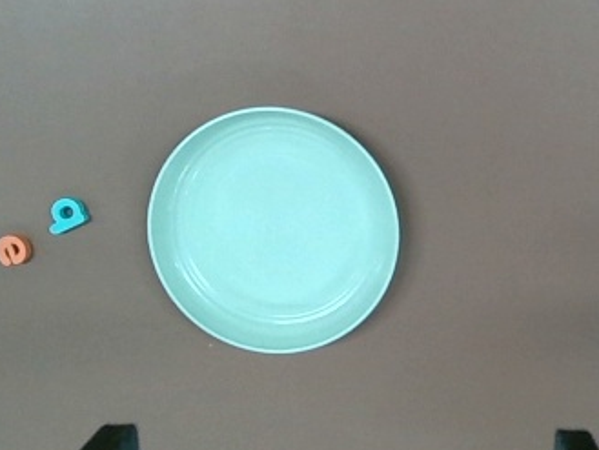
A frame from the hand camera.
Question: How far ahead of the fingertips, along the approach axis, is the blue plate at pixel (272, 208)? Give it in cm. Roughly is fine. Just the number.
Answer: 41

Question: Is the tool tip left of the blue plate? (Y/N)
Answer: N.

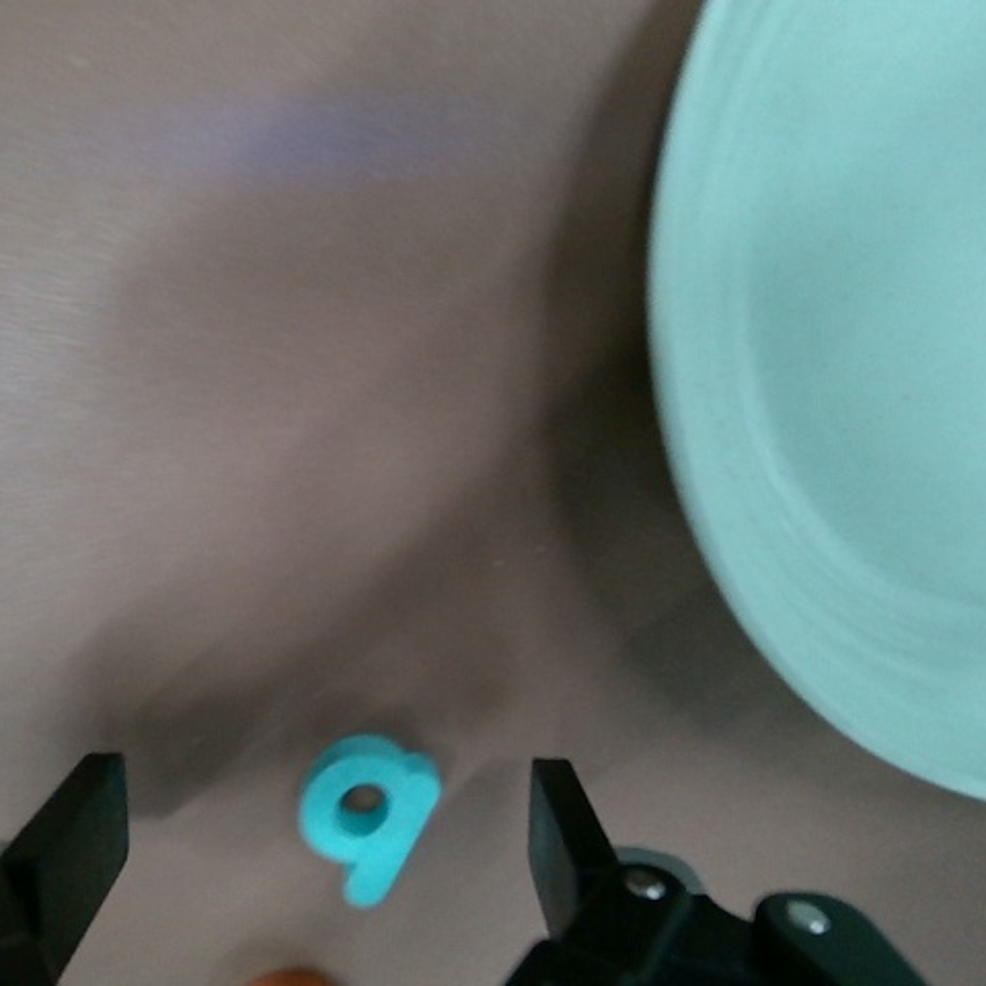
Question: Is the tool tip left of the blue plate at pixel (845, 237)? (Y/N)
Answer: Y.

